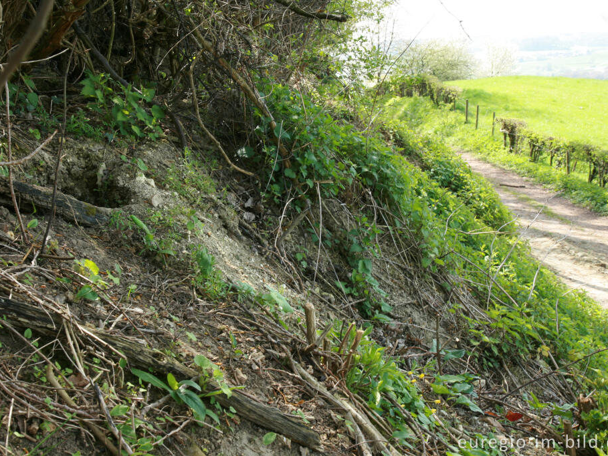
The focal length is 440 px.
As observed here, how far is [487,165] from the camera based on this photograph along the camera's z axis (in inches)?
740

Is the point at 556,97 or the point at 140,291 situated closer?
the point at 140,291

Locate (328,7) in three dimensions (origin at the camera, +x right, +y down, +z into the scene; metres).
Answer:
(0.33, -3.05, 6.06)

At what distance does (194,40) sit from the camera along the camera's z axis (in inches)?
161

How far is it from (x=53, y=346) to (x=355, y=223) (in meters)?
3.49

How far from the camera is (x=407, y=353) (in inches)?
169

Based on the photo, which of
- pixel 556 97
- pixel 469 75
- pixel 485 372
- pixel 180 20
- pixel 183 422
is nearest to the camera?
pixel 183 422

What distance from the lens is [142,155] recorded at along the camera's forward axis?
3.70 m

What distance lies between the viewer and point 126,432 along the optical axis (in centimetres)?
185

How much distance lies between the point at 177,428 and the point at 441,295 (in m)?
4.04

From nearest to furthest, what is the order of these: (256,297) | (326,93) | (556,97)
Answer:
(256,297) → (326,93) → (556,97)

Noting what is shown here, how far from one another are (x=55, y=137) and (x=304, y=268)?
243 cm

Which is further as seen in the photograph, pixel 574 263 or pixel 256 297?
pixel 574 263

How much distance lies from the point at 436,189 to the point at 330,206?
424 cm

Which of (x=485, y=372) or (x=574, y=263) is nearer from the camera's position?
(x=485, y=372)

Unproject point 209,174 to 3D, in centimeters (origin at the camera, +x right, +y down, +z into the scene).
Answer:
(-93, -52, 426)

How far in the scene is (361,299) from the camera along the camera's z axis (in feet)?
14.8

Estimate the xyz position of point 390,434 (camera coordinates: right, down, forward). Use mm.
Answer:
(550, 1323, 2821)

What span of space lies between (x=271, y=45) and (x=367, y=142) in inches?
68.6

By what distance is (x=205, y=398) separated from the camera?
87.6 inches

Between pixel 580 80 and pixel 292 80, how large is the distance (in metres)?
38.4

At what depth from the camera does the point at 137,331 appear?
2328 mm

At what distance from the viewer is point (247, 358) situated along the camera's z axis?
8.68ft
